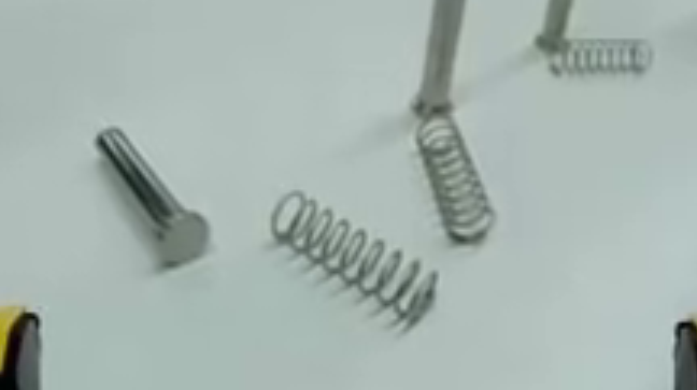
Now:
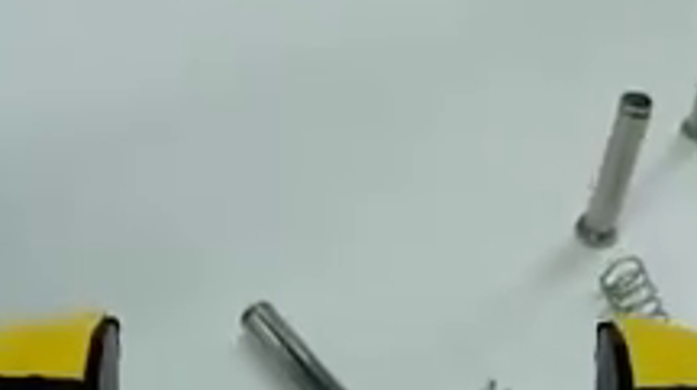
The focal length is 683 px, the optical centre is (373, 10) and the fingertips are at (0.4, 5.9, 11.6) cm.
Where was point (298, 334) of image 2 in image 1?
[139, 152]
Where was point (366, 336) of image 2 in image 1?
[201, 164]
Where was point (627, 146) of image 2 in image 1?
[449, 18]
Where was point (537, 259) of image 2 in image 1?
[368, 124]
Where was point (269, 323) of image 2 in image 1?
[117, 144]
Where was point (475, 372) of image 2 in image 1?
[286, 187]
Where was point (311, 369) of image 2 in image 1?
[145, 177]
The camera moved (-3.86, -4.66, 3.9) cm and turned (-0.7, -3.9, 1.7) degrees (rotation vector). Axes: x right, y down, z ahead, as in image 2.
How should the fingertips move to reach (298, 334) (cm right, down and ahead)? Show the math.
Same point in image 1: (139, 152)
Lens distortion: too large to triangulate
Depth by eye ≈ 17.8 cm
Right of the camera ≈ -2.1 cm
Down from the camera ≈ 9.2 cm
From the fingertips = (right, down, depth) − fingertips = (-2.1, 9.2, 17.8) − (0.4, 5.9, 11.6) = (-2.5, 3.3, 6.2) cm
Between the fingers? no
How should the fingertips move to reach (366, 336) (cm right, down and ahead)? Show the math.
Same point in image 1: (201, 164)
Lens distortion: too large to triangulate
Depth by eye ≈ 19.0 cm
Right of the camera ≈ -0.2 cm
Down from the camera ≈ 9.9 cm
From the fingertips = (right, down, depth) − fingertips = (-0.2, 9.9, 19.0) − (0.4, 5.9, 11.6) = (-0.6, 4.0, 7.4) cm
Between the fingers? no
